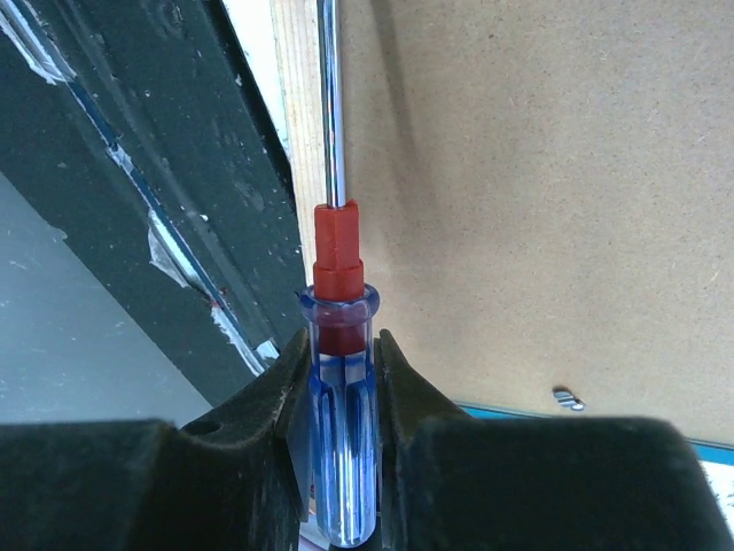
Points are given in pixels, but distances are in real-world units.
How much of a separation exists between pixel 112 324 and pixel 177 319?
0.048 metres

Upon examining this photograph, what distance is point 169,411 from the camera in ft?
1.075

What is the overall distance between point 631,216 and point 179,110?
0.155 meters

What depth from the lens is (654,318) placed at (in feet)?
0.554

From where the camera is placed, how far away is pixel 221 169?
6.76 inches

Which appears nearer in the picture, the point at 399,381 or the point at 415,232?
the point at 399,381

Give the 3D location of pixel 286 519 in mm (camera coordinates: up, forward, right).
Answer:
(-34, 63, -12)

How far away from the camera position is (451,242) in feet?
0.533

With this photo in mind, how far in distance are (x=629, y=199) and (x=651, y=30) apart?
0.159 feet

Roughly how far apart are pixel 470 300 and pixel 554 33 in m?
0.099

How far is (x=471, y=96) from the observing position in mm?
125

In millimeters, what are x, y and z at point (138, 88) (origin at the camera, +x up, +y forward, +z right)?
(65, 153, -80)

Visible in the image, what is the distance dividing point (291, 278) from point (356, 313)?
0.099 m

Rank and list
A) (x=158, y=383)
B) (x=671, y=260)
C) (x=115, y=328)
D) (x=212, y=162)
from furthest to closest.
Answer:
(x=158, y=383) → (x=115, y=328) → (x=212, y=162) → (x=671, y=260)

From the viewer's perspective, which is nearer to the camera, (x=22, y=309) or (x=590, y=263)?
(x=590, y=263)

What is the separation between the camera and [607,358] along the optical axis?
0.624ft

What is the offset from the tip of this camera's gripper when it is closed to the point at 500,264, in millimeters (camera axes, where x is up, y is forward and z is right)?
(25, 16, 54)

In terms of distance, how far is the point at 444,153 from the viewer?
0.455 ft

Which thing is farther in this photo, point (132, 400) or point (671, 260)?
point (132, 400)

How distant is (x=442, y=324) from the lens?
19.4 centimetres

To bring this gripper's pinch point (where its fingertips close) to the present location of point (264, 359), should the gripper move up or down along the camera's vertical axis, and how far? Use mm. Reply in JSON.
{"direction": "down", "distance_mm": 27}

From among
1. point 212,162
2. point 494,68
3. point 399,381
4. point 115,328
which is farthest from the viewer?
point 115,328

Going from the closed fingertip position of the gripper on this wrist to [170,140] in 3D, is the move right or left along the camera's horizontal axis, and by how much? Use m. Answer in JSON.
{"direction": "left", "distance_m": 0.069}

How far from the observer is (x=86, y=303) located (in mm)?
248

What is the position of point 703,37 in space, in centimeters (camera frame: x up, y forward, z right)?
(5.7, 10.4, 7.8)

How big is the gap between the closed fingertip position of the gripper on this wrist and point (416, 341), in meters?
0.063

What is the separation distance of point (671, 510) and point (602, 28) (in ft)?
0.376
